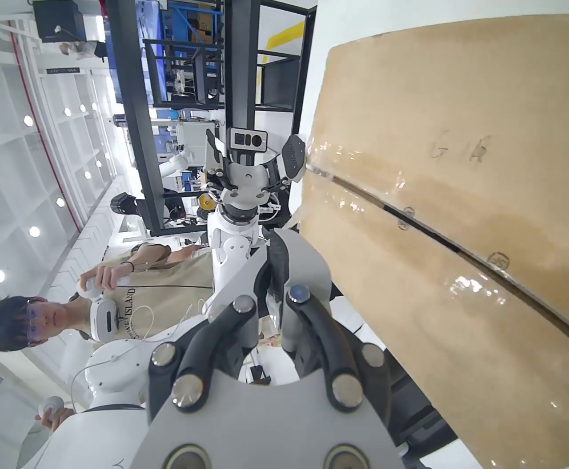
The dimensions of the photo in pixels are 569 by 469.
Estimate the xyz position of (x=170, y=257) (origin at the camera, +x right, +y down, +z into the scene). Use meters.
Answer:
(-0.443, 0.080, 0.877)

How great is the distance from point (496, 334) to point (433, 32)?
20.3cm

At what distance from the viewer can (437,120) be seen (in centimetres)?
13.6

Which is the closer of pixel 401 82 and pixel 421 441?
pixel 401 82

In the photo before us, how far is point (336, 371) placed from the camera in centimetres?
6.3

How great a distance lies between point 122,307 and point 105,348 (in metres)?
0.42

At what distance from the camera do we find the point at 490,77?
0.349 ft

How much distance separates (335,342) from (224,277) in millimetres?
419

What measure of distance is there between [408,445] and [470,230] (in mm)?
901

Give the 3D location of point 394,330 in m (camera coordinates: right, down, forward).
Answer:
(0.107, 0.085, 0.196)

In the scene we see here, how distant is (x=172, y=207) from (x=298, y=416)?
1603 millimetres

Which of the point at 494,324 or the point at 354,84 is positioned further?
the point at 354,84

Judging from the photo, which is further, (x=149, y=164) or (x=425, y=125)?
(x=149, y=164)

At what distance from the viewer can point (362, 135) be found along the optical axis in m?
0.19

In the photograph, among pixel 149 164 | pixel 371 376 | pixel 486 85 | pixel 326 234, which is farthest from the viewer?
pixel 149 164

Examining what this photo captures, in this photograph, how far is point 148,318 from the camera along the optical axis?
0.80 m

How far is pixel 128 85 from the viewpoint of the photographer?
20.13 inches

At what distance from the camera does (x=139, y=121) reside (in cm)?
57.6

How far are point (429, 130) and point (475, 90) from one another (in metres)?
0.03

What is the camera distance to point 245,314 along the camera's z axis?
0.08 m

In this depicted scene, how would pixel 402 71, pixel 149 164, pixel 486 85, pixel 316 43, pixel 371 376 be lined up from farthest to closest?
pixel 149 164 → pixel 316 43 → pixel 402 71 → pixel 486 85 → pixel 371 376

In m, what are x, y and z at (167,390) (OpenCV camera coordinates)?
(-0.033, 0.045, 0.064)

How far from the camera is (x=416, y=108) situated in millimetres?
147
